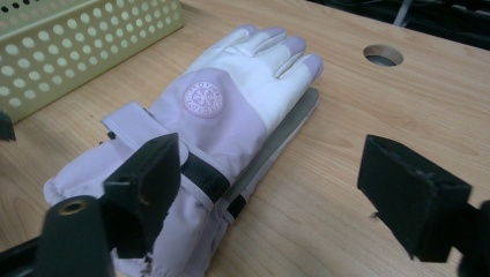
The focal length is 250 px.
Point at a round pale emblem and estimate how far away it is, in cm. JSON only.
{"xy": [203, 99], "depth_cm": 17.6}
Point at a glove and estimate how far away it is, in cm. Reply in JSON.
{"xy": [231, 115], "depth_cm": 18.2}
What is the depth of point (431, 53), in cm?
32.5
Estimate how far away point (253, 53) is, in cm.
21.0
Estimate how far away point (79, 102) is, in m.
0.29
